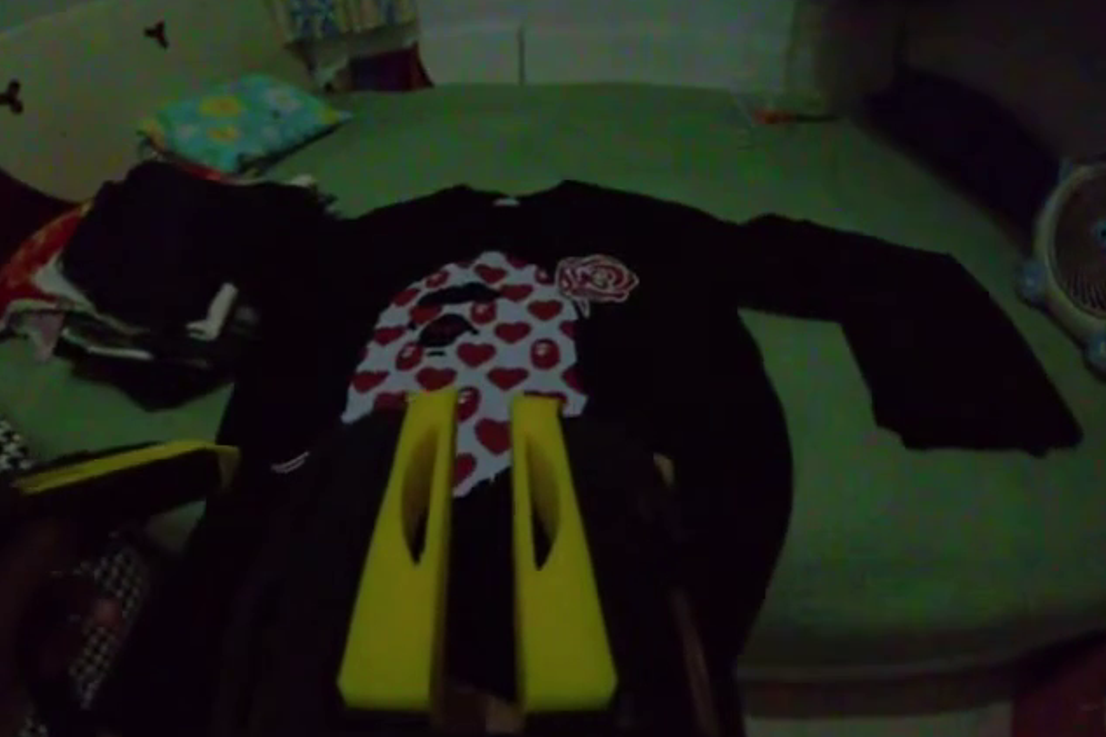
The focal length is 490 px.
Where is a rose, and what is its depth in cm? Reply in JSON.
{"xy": [582, 278], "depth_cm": 68.9}
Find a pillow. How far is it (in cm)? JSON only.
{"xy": [250, 121], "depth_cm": 129.6}
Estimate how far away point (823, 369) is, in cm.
51.4
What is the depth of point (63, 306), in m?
0.578
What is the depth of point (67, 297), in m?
0.560
